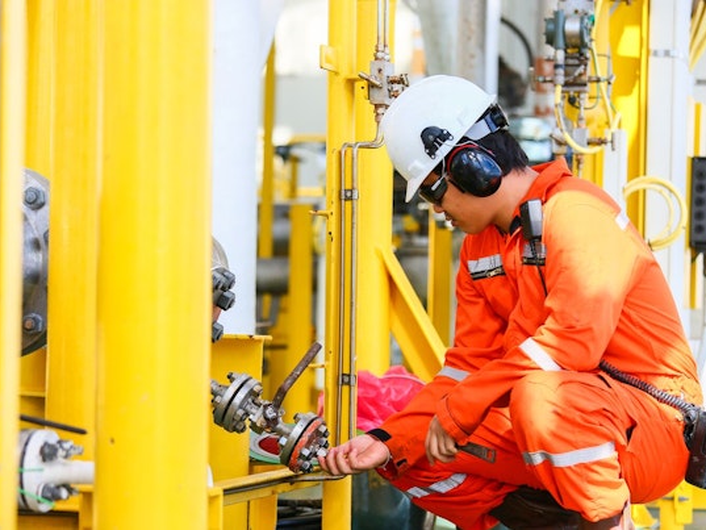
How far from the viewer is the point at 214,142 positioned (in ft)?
15.3

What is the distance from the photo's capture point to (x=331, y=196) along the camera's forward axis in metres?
3.94

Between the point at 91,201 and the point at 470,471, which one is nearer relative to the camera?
the point at 91,201

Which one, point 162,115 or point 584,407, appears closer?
point 162,115

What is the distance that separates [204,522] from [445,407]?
1.23 metres

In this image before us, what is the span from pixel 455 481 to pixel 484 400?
50 centimetres

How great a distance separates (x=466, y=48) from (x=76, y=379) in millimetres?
6861

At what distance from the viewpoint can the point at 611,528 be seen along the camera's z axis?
3.16 metres

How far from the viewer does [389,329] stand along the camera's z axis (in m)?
5.02

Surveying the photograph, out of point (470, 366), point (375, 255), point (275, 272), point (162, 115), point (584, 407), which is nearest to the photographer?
point (162, 115)

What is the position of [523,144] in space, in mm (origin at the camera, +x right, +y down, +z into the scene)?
(1522, -1078, 11429)

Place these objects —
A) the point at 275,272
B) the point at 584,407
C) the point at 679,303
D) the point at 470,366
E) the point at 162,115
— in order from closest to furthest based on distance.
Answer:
the point at 162,115 < the point at 584,407 < the point at 470,366 < the point at 679,303 < the point at 275,272

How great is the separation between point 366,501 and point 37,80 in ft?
7.00

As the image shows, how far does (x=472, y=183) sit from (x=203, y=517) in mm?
1427

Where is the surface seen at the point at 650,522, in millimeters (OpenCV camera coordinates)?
(1327, 1151, 5740)

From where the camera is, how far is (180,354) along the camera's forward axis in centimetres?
215

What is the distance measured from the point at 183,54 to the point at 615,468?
162 centimetres

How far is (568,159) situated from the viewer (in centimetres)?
592

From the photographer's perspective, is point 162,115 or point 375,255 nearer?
point 162,115

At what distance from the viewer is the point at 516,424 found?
320cm

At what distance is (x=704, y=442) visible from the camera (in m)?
3.35

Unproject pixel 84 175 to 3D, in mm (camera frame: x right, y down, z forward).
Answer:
(-530, -177, 2518)

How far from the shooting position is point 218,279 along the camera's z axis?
9.54 ft
